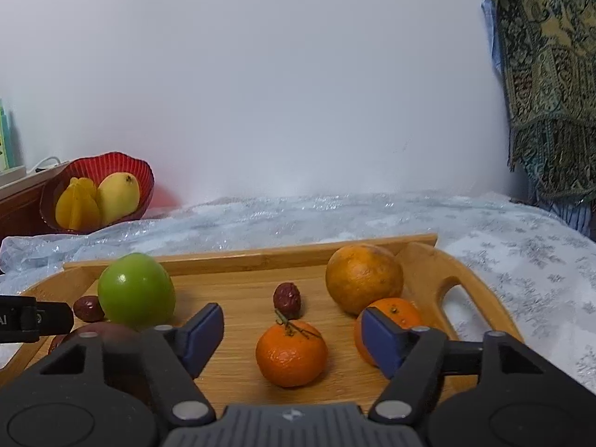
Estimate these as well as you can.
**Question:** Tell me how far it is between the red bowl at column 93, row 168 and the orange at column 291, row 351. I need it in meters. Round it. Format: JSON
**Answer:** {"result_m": 0.60}

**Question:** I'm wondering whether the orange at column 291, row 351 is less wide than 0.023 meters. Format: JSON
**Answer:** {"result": false}

